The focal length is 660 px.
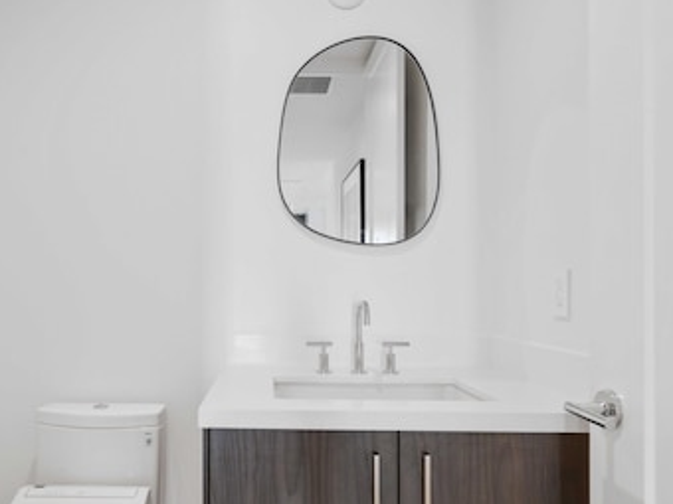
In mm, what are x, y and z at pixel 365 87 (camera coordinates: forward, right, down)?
(2116, 78, -505)

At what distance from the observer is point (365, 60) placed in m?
2.11

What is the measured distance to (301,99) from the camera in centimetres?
209

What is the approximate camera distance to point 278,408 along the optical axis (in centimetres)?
128

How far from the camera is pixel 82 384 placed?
1988 millimetres

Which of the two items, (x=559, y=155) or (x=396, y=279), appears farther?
(x=396, y=279)

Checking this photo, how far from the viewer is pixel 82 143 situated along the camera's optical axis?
2.03 m

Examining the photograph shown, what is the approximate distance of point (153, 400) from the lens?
6.58 feet

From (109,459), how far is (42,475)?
209 mm

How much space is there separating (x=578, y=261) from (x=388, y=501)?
696 millimetres

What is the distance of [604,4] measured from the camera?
42.5 inches

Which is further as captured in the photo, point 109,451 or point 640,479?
point 109,451

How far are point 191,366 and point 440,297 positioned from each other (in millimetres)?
800

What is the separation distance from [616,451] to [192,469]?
1.36 m

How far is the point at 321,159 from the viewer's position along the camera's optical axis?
6.82ft

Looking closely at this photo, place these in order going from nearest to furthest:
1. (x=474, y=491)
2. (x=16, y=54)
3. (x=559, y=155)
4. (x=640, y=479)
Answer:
(x=640, y=479)
(x=474, y=491)
(x=559, y=155)
(x=16, y=54)

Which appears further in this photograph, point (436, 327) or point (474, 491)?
point (436, 327)

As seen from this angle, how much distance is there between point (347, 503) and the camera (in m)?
1.27

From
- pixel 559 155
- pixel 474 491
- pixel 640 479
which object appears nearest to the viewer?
pixel 640 479

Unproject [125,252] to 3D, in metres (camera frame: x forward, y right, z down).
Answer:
(2.03, -0.67, 0.00)

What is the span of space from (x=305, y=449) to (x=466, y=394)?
2.05 ft

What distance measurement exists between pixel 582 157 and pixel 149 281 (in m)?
1.25

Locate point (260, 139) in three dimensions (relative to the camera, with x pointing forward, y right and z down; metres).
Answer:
(2.08, -0.25, -0.35)
